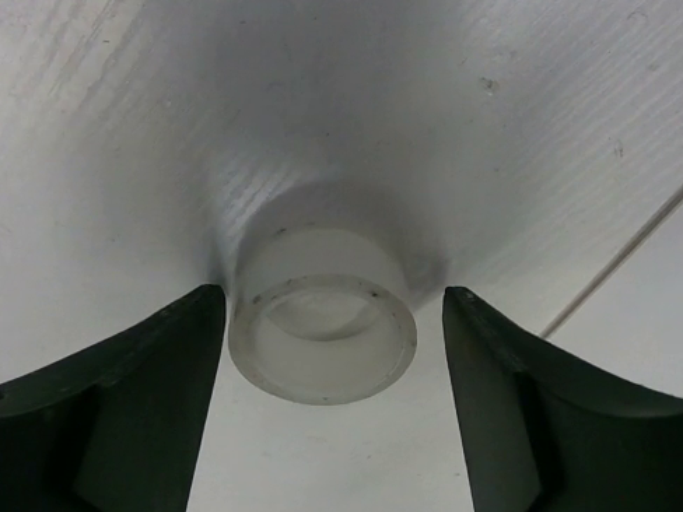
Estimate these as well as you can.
> I want to know how far the point at [524, 291] is from the point at [214, 77].
a. 22.0cm
b. 10.4cm
c. 15.1cm
d. 7.2cm
b
> The point at [524, 291] and the point at [676, 63]: which one is nearer to the camera?
a. the point at [524, 291]
b. the point at [676, 63]
b
> Tell me whether the point at [3, 258] is closer to the camera than the point at [214, 77].
a. Yes
b. No
b
> How far into the scene is the point at [515, 123], counting from the camera?
a. 7.8cm
b. 12.2cm
b
